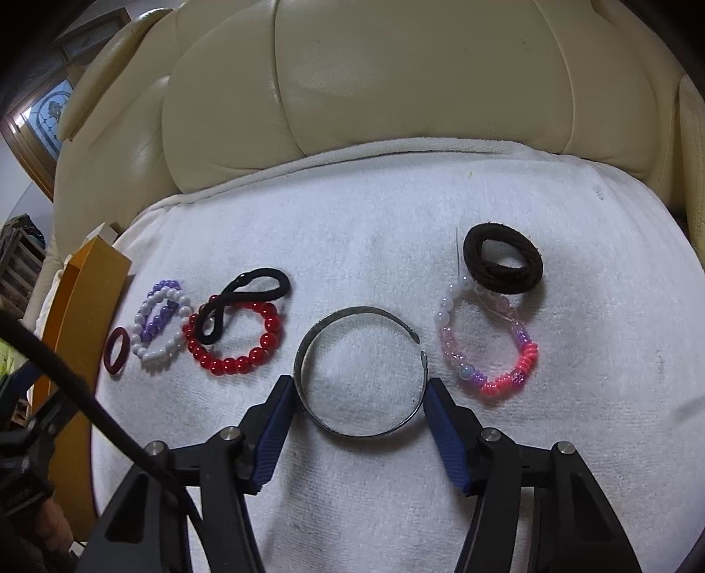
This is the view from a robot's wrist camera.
Q: From this vantage point, how far off is pixel 312,157?
A) 12.6 cm
B) 70.4 cm
C) 22.4 cm
D) 39.7 cm
A: C
Q: Looking at this photo, what's the depth of pixel 541,137?
A) 17.0 cm
B) 11.6 cm
C) 7.9 cm
A: A
Q: Is it the case that the white towel at 353,507 is closer to the camera than pixel 133,246?
A) No
B) Yes
A: B
